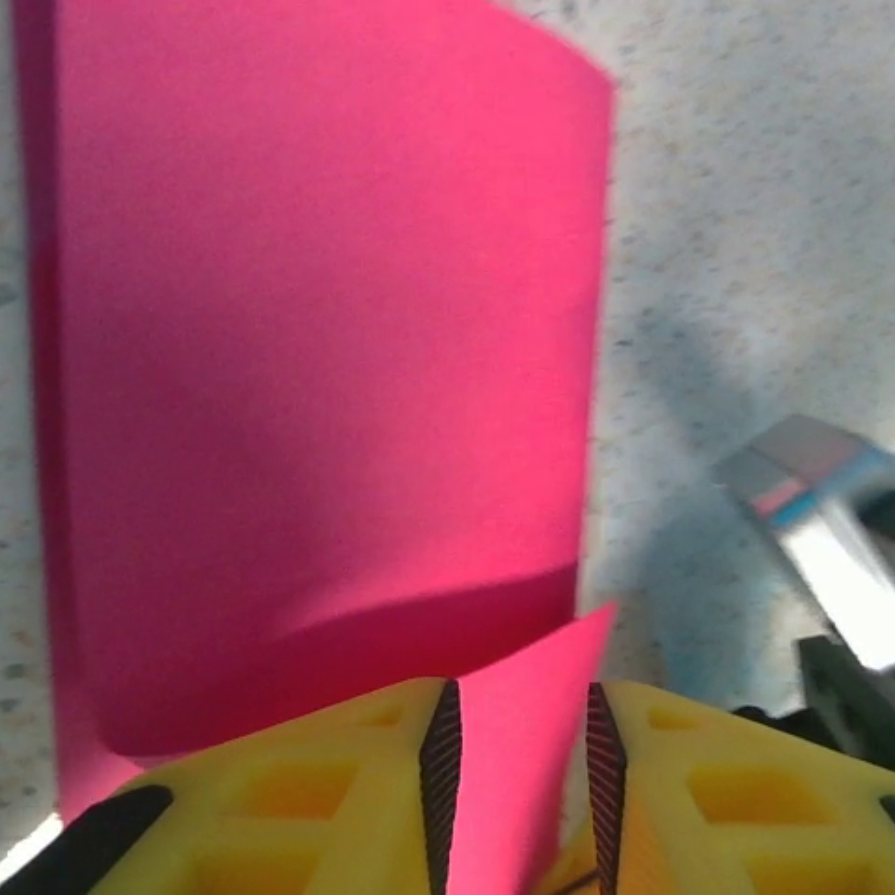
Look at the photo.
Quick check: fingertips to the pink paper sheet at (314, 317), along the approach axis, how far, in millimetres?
39
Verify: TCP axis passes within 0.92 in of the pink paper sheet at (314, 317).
No
